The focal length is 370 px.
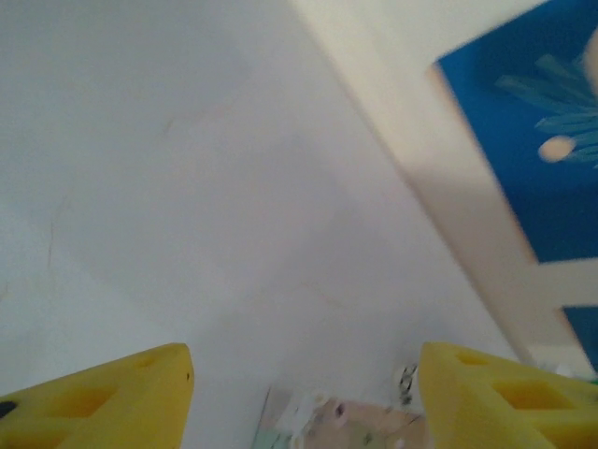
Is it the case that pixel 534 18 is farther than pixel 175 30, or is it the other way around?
pixel 534 18

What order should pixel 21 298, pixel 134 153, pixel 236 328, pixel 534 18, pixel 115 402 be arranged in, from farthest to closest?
pixel 534 18, pixel 236 328, pixel 134 153, pixel 21 298, pixel 115 402

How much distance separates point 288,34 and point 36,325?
430mm

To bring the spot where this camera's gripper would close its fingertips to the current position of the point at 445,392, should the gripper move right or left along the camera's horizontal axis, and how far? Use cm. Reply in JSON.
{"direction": "right", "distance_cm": 3.0}

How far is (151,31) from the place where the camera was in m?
0.340

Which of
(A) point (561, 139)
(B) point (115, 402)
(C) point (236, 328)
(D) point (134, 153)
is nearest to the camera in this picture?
(B) point (115, 402)

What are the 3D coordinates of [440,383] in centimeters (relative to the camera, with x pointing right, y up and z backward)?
(3.1, -3.5, -8.0)

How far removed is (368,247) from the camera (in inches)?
20.22

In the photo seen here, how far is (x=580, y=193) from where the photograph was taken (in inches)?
20.78

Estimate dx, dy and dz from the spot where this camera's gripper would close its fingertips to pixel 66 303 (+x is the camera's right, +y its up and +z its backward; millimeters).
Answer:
(-163, -20, -159)

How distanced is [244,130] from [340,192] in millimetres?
161

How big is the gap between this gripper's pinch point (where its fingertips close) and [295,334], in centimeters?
30.8

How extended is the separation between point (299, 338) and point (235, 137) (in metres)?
0.222

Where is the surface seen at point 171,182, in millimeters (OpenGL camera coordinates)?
(-114, 36, -325)

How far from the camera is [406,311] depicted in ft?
1.807

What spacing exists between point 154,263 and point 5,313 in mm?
101

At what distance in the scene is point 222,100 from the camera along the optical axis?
0.383 metres

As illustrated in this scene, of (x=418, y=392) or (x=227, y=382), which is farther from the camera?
(x=418, y=392)

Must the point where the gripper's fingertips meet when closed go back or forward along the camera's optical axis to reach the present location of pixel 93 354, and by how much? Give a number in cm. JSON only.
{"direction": "forward", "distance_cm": 16.4}

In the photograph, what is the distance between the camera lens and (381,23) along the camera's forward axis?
47.4 cm

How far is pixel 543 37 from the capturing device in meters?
0.416

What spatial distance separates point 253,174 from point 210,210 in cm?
7.1

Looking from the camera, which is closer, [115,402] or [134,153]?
[115,402]

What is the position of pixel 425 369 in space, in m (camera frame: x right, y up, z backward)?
(0.031, -0.036, -0.089)

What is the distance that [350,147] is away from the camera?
0.532 meters

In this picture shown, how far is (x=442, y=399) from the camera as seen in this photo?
3.13 inches

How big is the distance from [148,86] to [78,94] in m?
0.060
